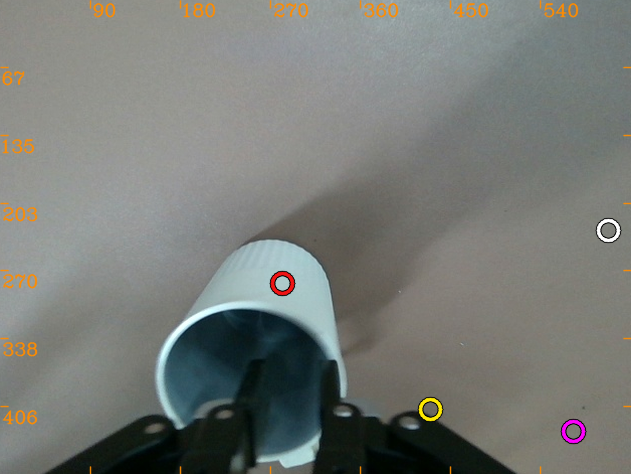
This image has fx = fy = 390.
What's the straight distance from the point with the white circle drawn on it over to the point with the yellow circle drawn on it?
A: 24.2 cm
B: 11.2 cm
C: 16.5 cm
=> C
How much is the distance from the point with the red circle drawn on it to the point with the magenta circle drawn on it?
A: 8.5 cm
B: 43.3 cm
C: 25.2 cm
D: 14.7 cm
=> C
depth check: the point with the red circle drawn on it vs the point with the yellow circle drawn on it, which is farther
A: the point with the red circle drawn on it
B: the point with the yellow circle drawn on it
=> B
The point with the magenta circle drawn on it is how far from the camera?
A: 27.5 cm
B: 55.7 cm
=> A
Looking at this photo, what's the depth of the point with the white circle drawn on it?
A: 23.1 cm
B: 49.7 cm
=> A
